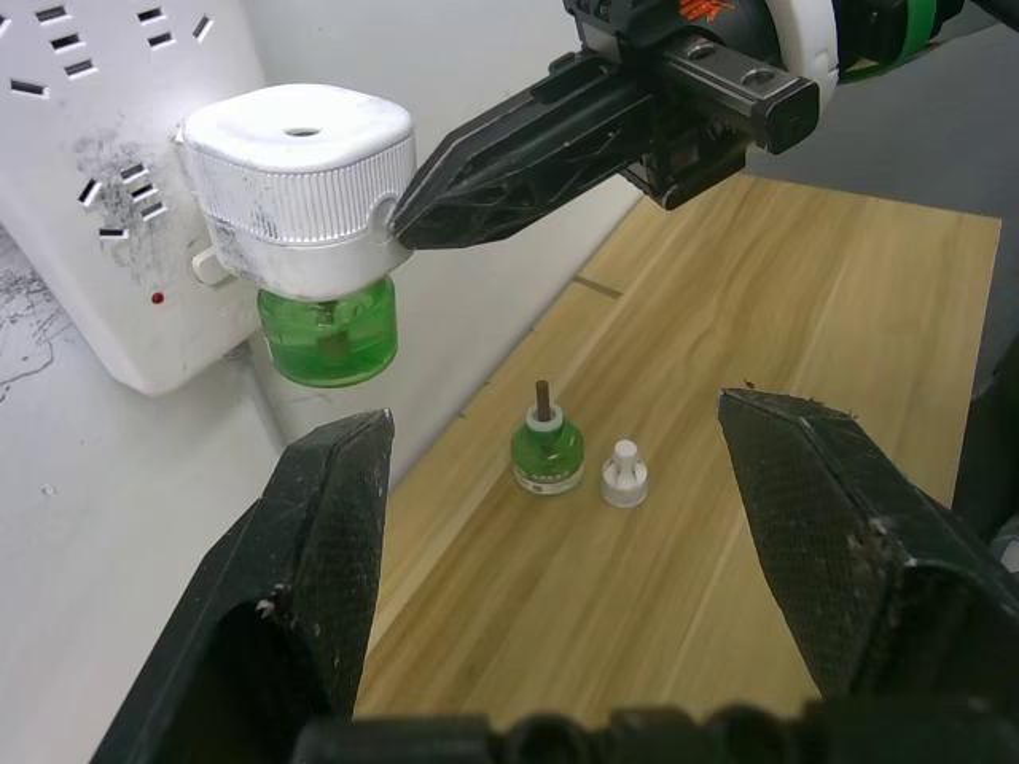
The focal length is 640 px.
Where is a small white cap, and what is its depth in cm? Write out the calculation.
Location: (624, 473)
Endpoints: (602, 473), (647, 473)
Size in pixels = 647 - 602 = 45 px
Physical size: about 2.6 cm
Distance from the camera = focal length * physical size / size in pixels = 640 * 2.6 / 45 = 37.0 cm
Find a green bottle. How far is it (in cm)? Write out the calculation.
Location: (546, 449)
Endpoints: (547, 389), (547, 494)
Size in pixels = 494 - 389 = 105 px
Physical size: about 6.6 cm
Distance from the camera = focal length * physical size / size in pixels = 640 * 6.6 / 105 = 40.2 cm
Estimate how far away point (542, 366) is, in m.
0.47
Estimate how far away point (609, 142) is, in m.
0.16
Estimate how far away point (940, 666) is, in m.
0.06
